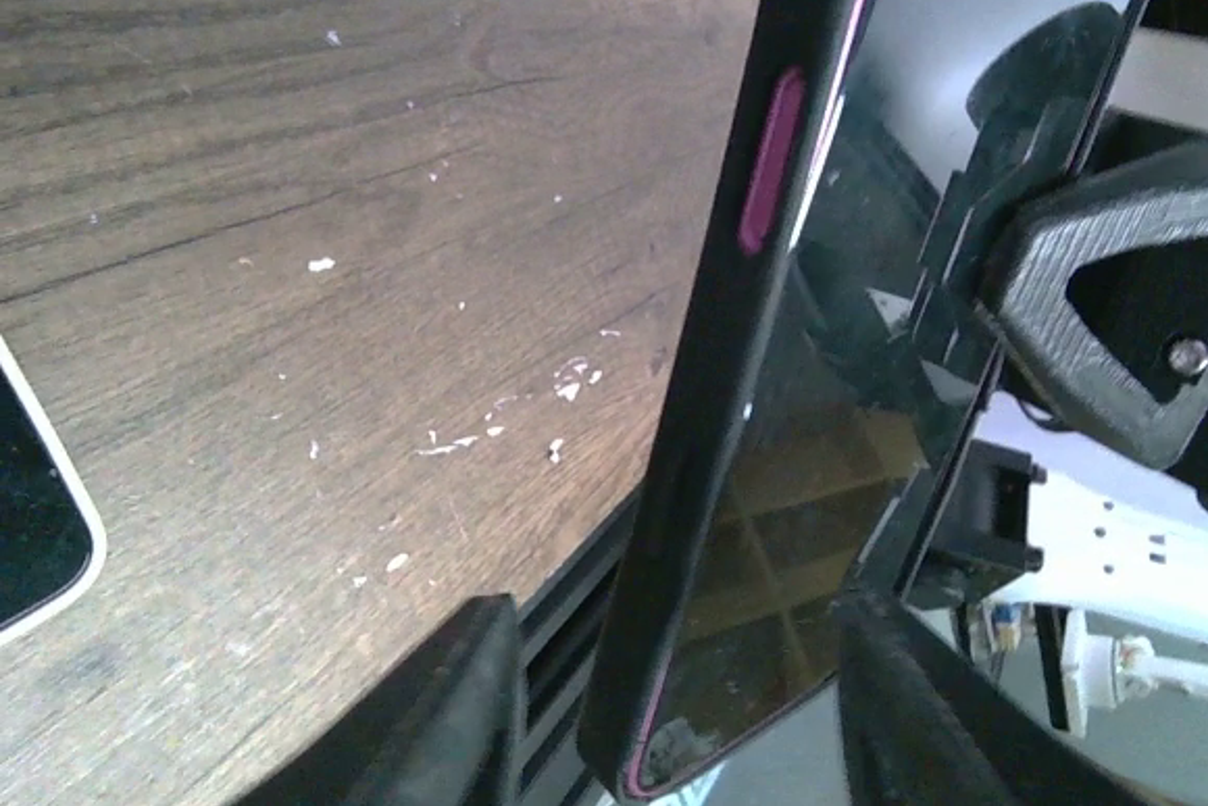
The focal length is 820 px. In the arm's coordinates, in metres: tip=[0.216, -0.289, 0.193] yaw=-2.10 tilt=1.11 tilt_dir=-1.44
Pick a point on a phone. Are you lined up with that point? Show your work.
Phone: pixel (771, 461)
Where the gripper would land, going straight down: (52, 558)
Gap right in the picture ≈ 0.009 m
Gap up in the picture ≈ 0.020 m
Picture right, in the arm's axes = (cos(yaw), sin(yaw)) = (cos(-2.10), sin(-2.10)) = (-0.505, -0.863)
Picture up, in the arm's axes = (-sin(yaw), cos(yaw)) = (0.863, -0.505)
Move = gap right × picture right + gap up × picture up = 0.009 × (-0.505, -0.863) + 0.020 × (0.863, -0.505) = (0.013, -0.018) m
Target = tip + move = (0.216, -0.289) + (0.013, -0.018) = (0.229, -0.307) m
Length of the move = √(0.013² + (-0.018)²) = 0.022 m
Lined up (within 0.02 m)? 0.022 ≥ 0.02, so no
